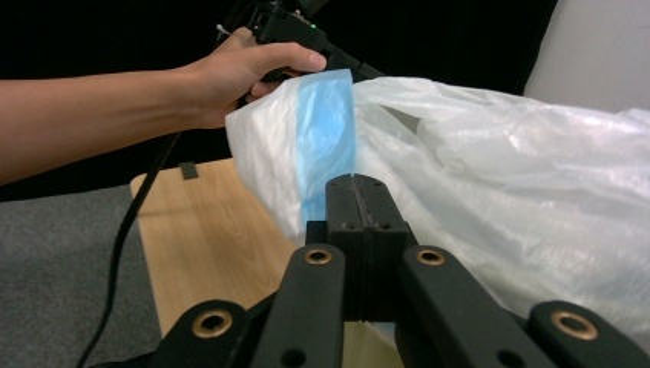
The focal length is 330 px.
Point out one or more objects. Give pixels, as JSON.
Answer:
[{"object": "blue band", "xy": [325, 144]}]

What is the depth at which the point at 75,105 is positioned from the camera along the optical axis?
253 mm

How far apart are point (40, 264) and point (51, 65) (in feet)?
2.150

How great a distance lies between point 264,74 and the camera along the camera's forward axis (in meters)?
0.285

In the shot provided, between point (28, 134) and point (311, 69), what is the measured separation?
222 millimetres

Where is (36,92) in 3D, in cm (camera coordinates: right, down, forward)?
(-21.6, -6.8, 24.8)

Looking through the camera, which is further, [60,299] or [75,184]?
[75,184]

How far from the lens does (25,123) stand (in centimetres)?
24.4

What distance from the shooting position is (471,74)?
4.985 feet

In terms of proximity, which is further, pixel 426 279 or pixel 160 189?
pixel 160 189

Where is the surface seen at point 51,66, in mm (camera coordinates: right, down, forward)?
(-777, -333, 941)

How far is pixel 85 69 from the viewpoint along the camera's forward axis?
38.58 inches

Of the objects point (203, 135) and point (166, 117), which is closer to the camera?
point (166, 117)

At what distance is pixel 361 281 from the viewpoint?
8.1cm

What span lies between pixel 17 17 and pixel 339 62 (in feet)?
3.392

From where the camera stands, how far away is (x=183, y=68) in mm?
277

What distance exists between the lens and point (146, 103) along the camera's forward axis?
267mm

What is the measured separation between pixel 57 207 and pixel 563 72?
2314mm
